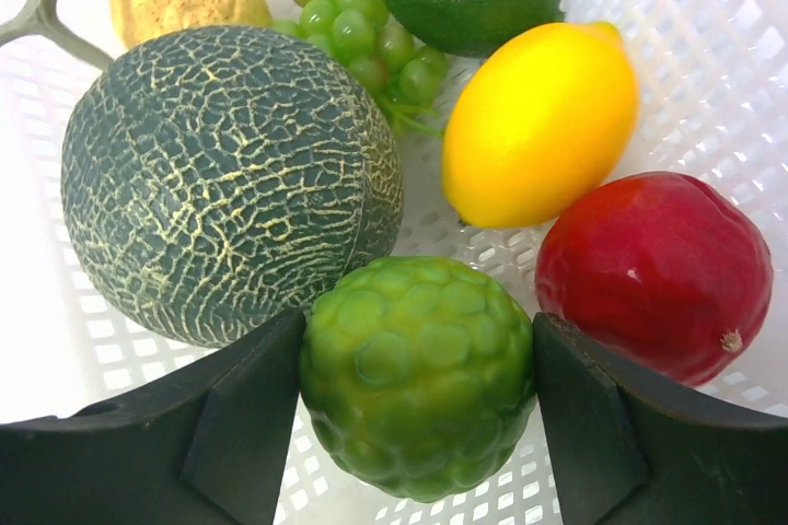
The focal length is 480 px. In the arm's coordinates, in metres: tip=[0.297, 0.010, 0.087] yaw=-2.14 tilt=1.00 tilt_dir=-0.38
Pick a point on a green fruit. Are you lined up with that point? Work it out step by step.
Green fruit: pixel (416, 360)
Where the gripper would land, going straight down: (417, 319)
Offset right in the picture ≈ 0.008 m
Offset up in the picture ≈ -0.009 m
Picture right, in the arm's axes = (cos(yaw), sin(yaw)) = (cos(-2.14), sin(-2.14)) = (-0.539, -0.842)
Picture up, in the arm's axes = (-sin(yaw), cos(yaw)) = (0.842, -0.539)
Move = offset right * picture right + offset up * picture up = 0.008 * (-0.539, -0.842) + (-0.009) * (0.842, -0.539) = (-0.012, -0.002) m
New position = tip + move = (0.297, 0.010) + (-0.012, -0.002) = (0.285, 0.008) m
Distance to move = sqrt((-0.012)^2 + (-0.002)^2) = 0.012 m
Lined up (within 0.02 m)? 0.012 < 0.02, so yes
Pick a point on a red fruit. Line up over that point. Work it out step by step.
Red fruit: pixel (693, 300)
Where the gripper would land, going straight down: (417, 319)
Offset right in the picture ≈ 0.082 m
Offset up in the picture ≈ 0.006 m
Picture right, in the arm's axes = (cos(yaw), sin(yaw)) = (cos(-2.14), sin(-2.14)) = (-0.539, -0.842)
Picture up, in the arm's axes = (-sin(yaw), cos(yaw)) = (0.842, -0.539)
Move = offset right * picture right + offset up * picture up = 0.082 * (-0.539, -0.842) + 0.006 * (0.842, -0.539) = (-0.039, -0.072) m
New position = tip + move = (0.297, 0.010) + (-0.039, -0.072) = (0.258, -0.062) m
Distance to move = sqrt((-0.039)^2 + (-0.072)^2) = 0.082 m
Already lined up (within 0.02 m)? 0.082 >= 0.02, so no
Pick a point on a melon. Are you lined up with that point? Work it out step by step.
Melon: pixel (232, 170)
Where the gripper would land, going straight down: (417, 319)
Offset right in the picture ≈ -0.043 m
Offset up in the picture ≈ 0.041 m
Picture right, in the arm's axes = (cos(yaw), sin(yaw)) = (cos(-2.14), sin(-2.14)) = (-0.539, -0.842)
Picture up, in the arm's axes = (-sin(yaw), cos(yaw)) = (0.842, -0.539)
Move = offset right * picture right + offset up * picture up = -0.043 * (-0.539, -0.842) + 0.041 * (0.842, -0.539) = (0.058, 0.014) m
New position = tip + move = (0.297, 0.010) + (0.058, 0.014) = (0.355, 0.024) m
Distance to move = sqrt(0.058^2 + 0.014^2) = 0.060 m
Lined up (within 0.02 m)? 0.060 >= 0.02, so no
